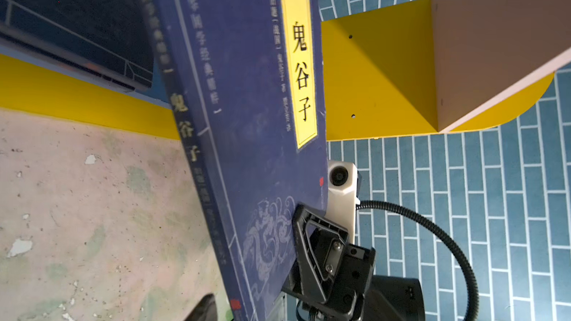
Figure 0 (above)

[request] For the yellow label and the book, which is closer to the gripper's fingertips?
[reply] the book
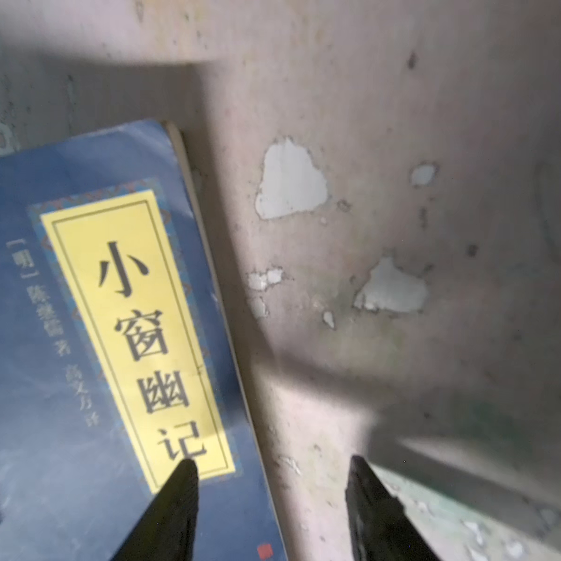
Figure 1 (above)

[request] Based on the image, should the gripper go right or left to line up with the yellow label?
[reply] left
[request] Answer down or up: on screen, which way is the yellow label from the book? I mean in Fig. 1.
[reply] up
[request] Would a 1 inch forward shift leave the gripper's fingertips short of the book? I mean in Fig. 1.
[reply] no
